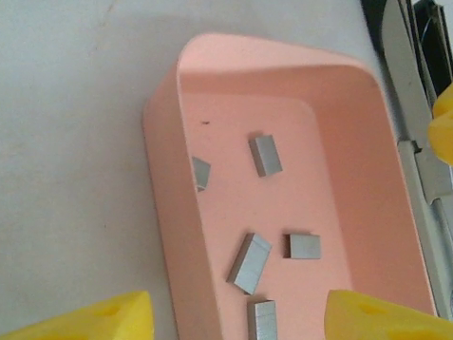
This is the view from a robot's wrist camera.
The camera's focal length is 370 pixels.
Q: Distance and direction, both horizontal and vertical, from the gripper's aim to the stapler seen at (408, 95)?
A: Right: 13.0 centimeters, up: 0.1 centimeters
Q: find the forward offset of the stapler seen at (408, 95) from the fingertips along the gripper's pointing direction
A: 21.0 centimeters
